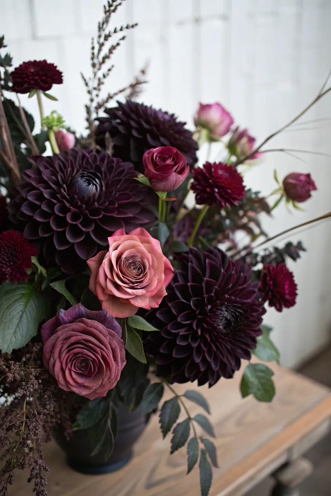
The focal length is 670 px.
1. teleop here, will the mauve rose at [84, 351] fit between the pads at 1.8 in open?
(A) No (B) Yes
(A)
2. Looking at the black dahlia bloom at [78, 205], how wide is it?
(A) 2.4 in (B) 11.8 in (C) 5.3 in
(C)
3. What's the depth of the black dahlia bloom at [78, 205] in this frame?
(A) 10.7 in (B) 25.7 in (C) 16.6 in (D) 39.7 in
(B)
